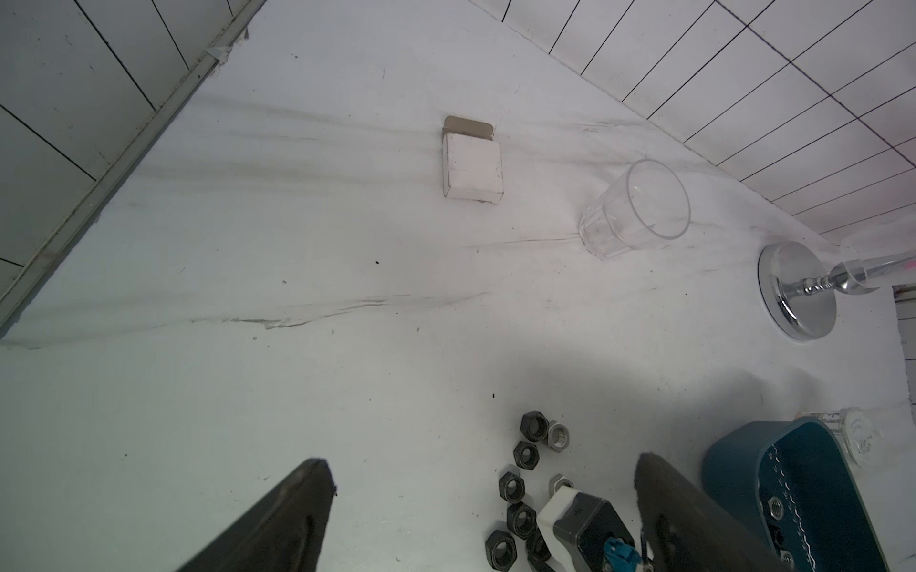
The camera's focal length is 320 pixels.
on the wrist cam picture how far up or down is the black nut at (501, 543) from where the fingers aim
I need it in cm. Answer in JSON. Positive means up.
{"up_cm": -21.8}
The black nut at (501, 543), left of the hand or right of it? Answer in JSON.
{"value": "right"}
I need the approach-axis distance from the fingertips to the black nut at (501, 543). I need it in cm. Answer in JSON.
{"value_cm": 9.0}
